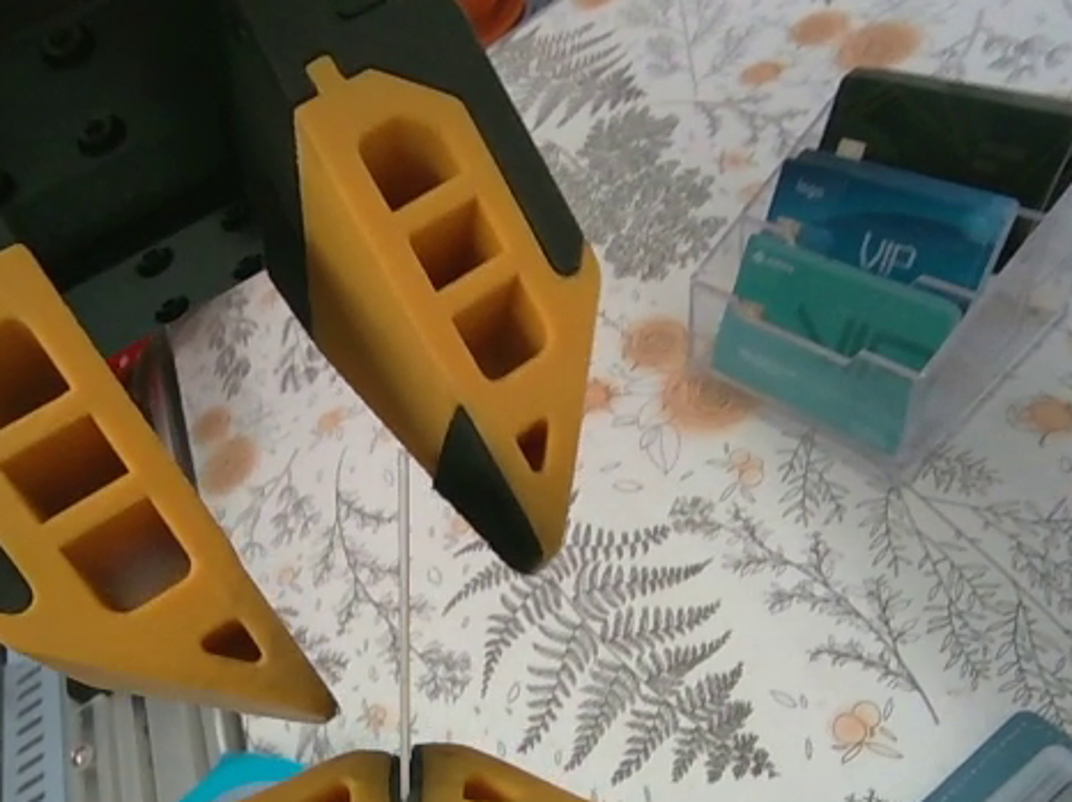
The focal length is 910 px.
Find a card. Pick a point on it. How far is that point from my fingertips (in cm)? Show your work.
Where the fingertips would meet: pixel (408, 797), depth: about 9.4 cm
Card: pixel (898, 226), depth: about 33.0 cm
Forward = object depth - fingertip depth = 33.0 - 9.4 = 23.6 cm
Right of the fingertips: about 18.1 cm
Down from the fingertips: about -12.2 cm
Straight-line distance = sqrt(forward^2 + right^2 + down^2) = sqrt(23.6^2 + 18.1^2 + (-12.2)^2) = 32.1 cm
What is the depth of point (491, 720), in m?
0.353
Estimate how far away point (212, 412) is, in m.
0.553
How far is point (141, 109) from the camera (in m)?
0.120
